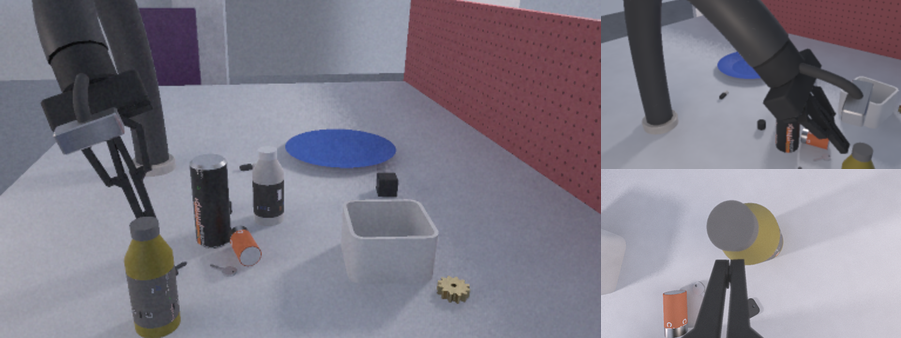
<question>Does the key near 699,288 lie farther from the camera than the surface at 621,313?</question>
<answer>no</answer>
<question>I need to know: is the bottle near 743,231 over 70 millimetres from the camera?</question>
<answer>yes</answer>
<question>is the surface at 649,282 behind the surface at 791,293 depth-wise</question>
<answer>yes</answer>
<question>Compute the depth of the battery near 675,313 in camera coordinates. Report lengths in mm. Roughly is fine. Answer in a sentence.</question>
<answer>Measured from the camera, the battery near 675,313 is 223 millimetres away.</answer>
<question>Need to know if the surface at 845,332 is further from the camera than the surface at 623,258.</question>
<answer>no</answer>
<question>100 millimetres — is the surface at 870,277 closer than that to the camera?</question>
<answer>no</answer>
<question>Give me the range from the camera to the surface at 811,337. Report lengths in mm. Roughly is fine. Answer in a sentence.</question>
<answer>The camera is separated from the surface at 811,337 by 210 millimetres.</answer>
